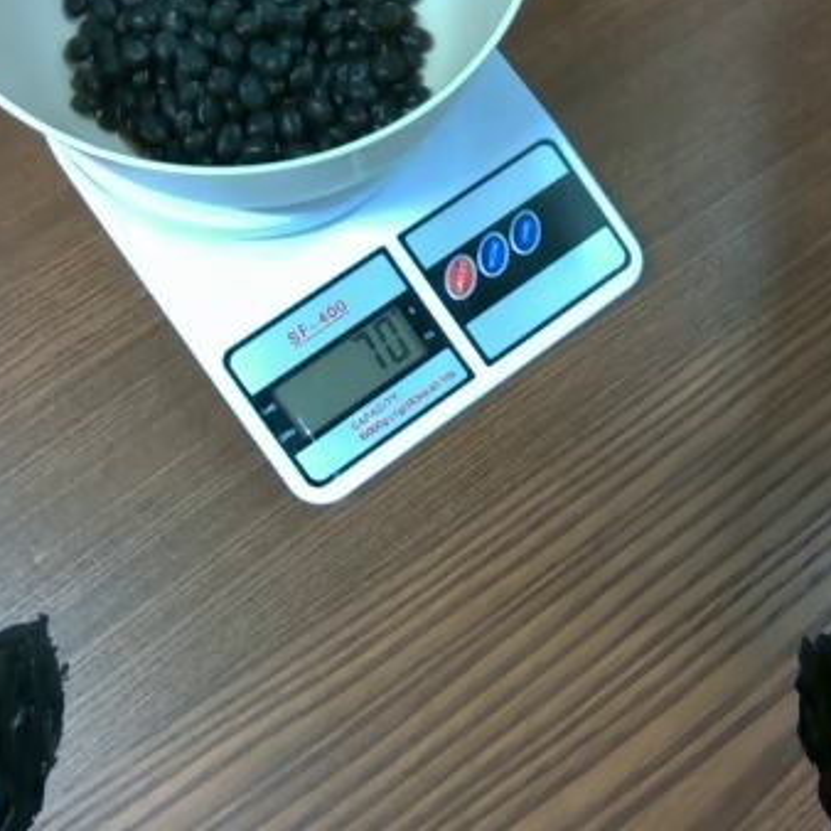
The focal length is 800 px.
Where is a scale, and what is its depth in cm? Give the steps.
Pixel: (357, 323)
Endpoints: (182, 334), (527, 89)
Apparent size = sqrt((527 - 182)^2 + (334 - 89)^2) = 423 px
Real size: about 14.9 cm
Depth = focal length * real size / apparent size = 800 * 14.9 / 423 = 28.2 cm
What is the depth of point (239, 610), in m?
0.27
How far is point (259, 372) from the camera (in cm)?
26.6
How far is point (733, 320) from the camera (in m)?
0.31
